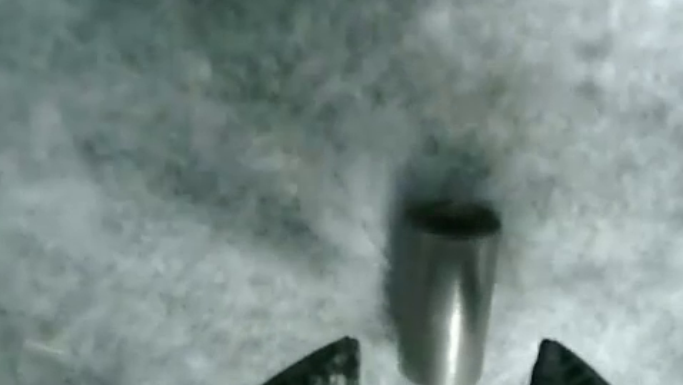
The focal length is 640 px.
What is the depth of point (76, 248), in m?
0.130
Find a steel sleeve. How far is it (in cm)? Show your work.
Position in the image: (446, 282)
Opposite edges: (385, 287), (490, 301)
Apparent span = √((490 - 385)² + (301 - 287)²) = 106 px
Real span ≈ 2.1 cm
Distance = focal length × real span / apparent span = 640 × 2.1 / 106 = 12.7 cm
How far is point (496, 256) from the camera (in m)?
0.127
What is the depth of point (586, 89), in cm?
11.5
